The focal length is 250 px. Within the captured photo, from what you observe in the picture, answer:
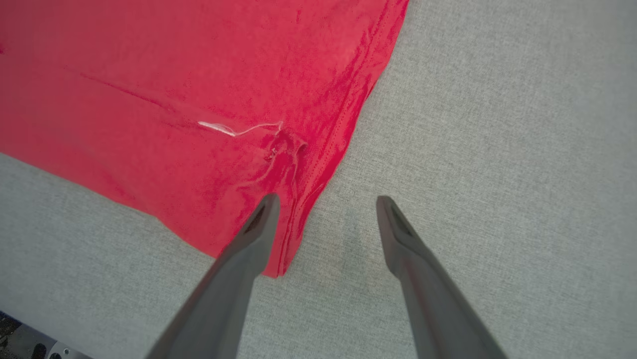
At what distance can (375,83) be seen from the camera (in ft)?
0.59

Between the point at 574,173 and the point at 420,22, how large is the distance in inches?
6.64

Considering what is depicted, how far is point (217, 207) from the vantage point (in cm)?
17.0

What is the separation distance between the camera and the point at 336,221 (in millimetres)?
172

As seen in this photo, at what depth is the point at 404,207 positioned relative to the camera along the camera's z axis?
173mm

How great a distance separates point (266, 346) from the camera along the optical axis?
173mm

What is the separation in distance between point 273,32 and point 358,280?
0.19 meters

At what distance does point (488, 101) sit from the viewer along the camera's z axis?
18.3cm

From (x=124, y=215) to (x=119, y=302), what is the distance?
6.7 centimetres

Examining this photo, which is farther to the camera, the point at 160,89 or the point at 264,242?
the point at 160,89

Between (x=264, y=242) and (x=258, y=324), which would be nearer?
(x=264, y=242)

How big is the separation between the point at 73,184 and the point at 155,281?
0.317ft

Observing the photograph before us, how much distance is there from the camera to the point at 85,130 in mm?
173

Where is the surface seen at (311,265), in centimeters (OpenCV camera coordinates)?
(-0.4, 6.1, 17.2)

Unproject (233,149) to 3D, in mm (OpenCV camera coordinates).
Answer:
(-59, -20, 172)

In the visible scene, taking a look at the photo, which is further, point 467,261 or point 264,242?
point 467,261

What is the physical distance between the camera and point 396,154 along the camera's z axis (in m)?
0.18

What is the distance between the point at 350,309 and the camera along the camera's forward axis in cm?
17.1

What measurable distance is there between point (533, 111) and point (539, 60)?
46 millimetres

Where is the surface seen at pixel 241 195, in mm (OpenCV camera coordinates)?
(-52, 12, 168)
